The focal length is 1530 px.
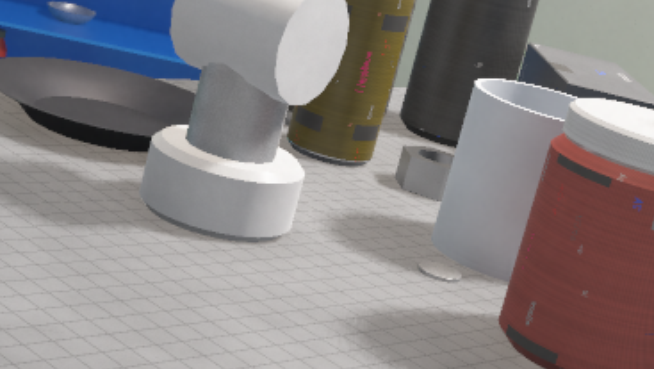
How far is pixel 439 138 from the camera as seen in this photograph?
3.353 feet

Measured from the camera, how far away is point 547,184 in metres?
0.654

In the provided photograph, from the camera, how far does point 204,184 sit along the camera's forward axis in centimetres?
70.6

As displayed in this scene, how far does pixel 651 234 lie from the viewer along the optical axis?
2.060ft

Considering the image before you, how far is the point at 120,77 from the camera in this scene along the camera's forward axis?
911 mm

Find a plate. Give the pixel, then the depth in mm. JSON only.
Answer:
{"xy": [91, 100], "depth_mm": 886}

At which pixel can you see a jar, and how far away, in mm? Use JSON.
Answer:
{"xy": [619, 245], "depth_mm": 631}

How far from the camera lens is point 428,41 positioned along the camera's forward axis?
3.350ft

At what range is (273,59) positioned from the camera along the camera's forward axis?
0.688 m

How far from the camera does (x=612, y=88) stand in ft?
3.161

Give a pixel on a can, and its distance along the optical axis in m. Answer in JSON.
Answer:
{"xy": [369, 54], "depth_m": 0.882}
